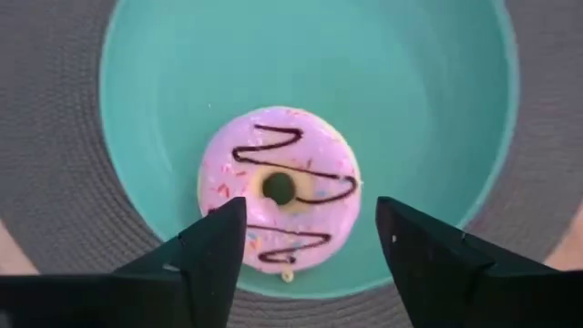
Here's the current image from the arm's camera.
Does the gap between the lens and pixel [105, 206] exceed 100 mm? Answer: yes
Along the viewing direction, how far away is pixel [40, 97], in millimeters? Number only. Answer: 218
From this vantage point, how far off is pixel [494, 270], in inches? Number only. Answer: 2.4
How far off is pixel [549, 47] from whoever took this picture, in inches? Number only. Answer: 8.4
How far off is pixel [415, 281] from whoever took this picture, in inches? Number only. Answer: 3.3
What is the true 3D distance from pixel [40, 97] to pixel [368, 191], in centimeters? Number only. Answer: 25.4
